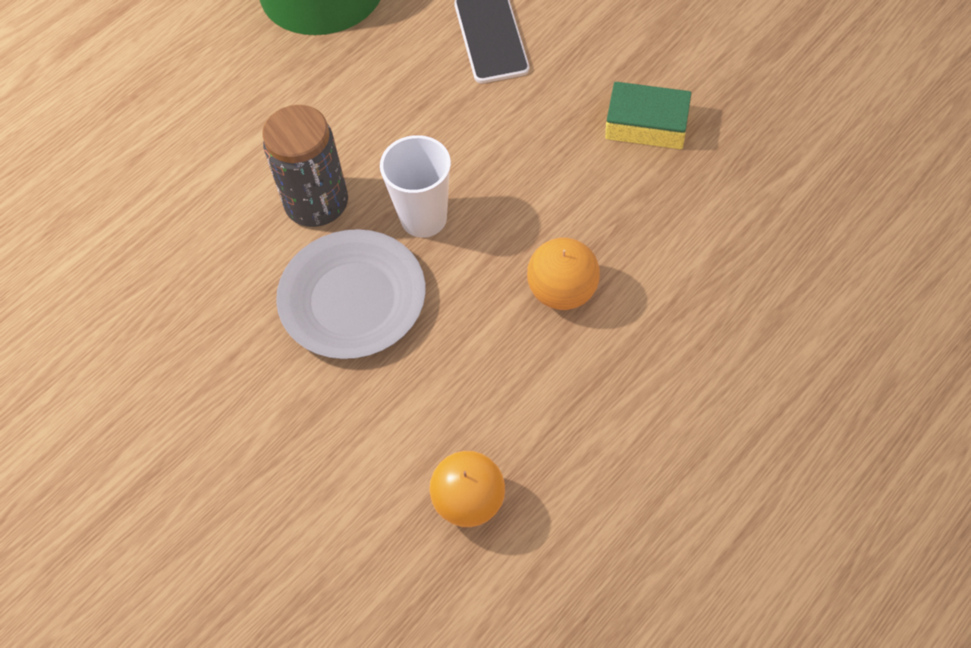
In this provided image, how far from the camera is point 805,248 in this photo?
127.1cm

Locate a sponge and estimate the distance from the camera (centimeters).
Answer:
(648, 114), 132.4 centimeters

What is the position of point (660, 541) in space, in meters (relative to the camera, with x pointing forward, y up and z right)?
(1.116, -0.213, 0.171)

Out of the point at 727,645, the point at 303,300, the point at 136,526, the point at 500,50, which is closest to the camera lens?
the point at 727,645

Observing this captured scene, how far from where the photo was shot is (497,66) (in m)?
1.407

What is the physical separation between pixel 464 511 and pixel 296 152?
0.416 meters

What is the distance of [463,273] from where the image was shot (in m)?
1.274

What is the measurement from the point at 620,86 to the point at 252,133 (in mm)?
446

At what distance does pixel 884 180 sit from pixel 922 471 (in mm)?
357

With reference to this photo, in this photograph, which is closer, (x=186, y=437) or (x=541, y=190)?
(x=186, y=437)

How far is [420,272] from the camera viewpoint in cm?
125.6

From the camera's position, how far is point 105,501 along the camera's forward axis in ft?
3.811

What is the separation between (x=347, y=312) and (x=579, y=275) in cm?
26.1

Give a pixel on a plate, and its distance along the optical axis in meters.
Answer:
[350,294], 1.263 meters

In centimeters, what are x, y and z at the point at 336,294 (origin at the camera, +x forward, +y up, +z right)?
(126.3, 3.2, -16.5)

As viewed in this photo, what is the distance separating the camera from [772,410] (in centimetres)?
117.9

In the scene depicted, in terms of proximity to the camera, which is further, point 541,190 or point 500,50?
point 500,50

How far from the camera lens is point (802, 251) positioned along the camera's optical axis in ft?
4.165

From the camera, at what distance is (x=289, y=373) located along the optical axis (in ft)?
4.012
